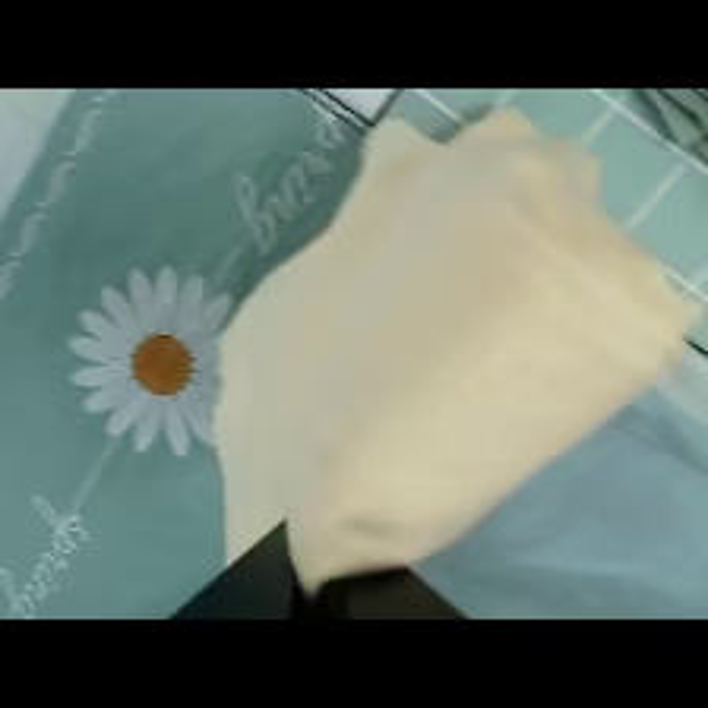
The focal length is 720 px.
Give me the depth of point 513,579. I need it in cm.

46 centimetres

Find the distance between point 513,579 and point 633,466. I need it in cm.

10 centimetres

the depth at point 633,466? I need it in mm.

437 millimetres

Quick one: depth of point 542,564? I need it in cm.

46 centimetres

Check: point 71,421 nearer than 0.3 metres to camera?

nope

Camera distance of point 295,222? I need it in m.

0.44 metres

